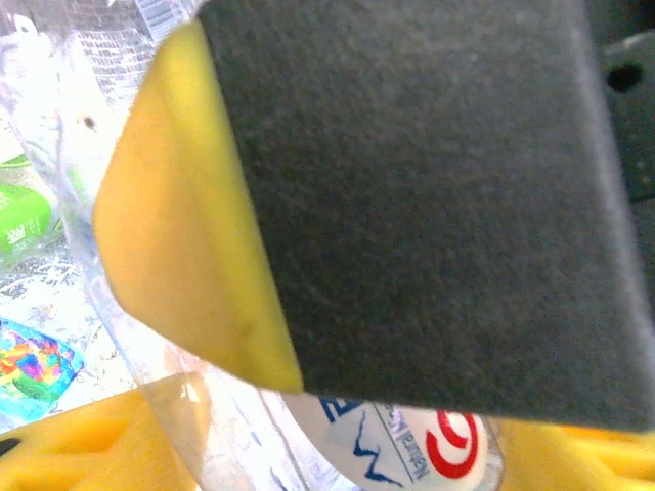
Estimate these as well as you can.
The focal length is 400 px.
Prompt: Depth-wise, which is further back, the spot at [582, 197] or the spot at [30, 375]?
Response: the spot at [30, 375]

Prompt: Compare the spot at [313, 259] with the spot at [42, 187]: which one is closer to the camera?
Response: the spot at [313, 259]

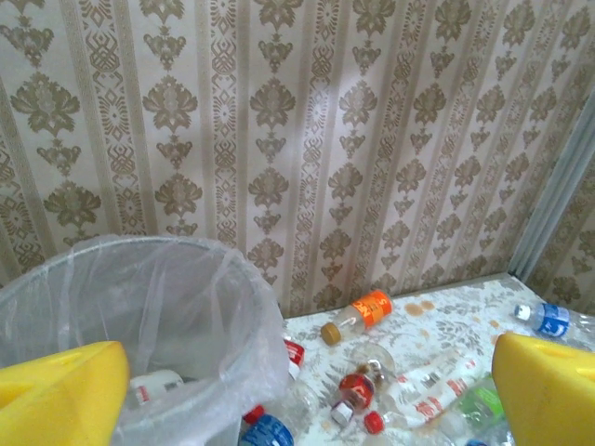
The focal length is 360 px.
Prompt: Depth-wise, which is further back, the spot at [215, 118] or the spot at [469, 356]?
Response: the spot at [469, 356]

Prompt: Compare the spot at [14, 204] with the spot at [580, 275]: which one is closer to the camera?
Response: the spot at [14, 204]

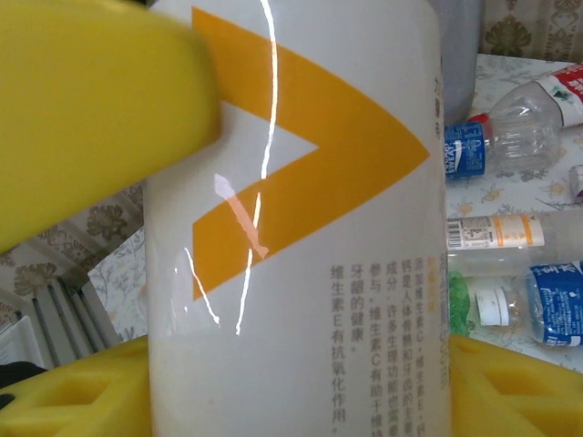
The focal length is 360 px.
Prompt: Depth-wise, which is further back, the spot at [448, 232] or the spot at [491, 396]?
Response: the spot at [448, 232]

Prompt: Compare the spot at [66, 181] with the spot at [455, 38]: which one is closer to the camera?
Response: the spot at [66, 181]

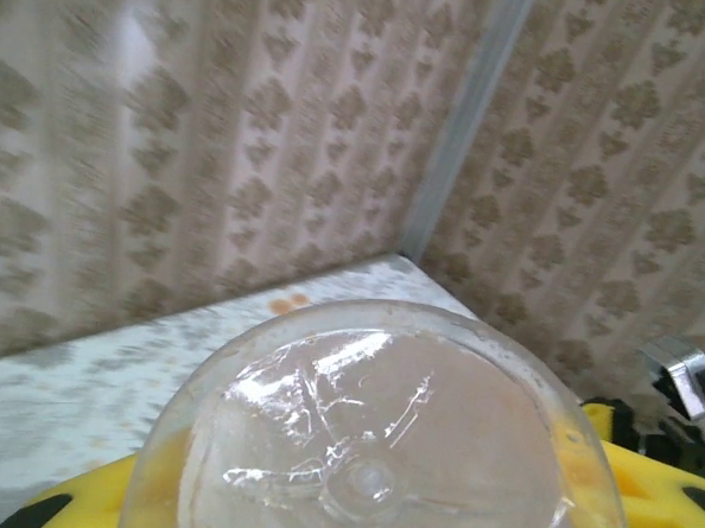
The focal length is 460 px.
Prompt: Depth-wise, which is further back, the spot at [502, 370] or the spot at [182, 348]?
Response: the spot at [182, 348]

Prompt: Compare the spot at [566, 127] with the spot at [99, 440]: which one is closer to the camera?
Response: the spot at [99, 440]

